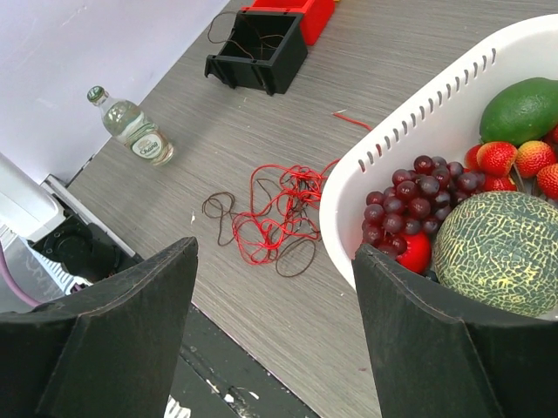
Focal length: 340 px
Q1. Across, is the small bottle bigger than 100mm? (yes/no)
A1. No.

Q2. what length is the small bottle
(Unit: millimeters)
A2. 166

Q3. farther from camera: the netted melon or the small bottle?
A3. small bottle

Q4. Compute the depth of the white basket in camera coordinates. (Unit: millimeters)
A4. 361

